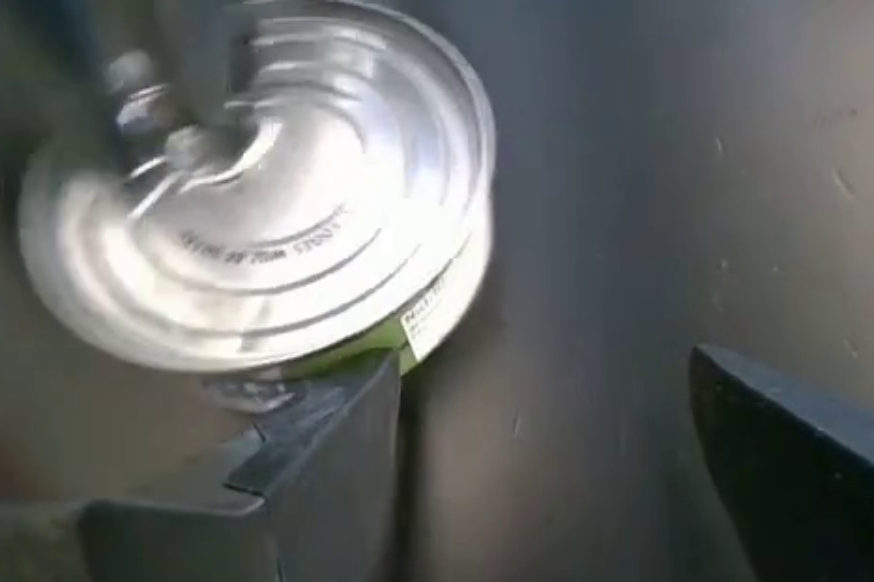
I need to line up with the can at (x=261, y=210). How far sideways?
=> Left: 55 mm
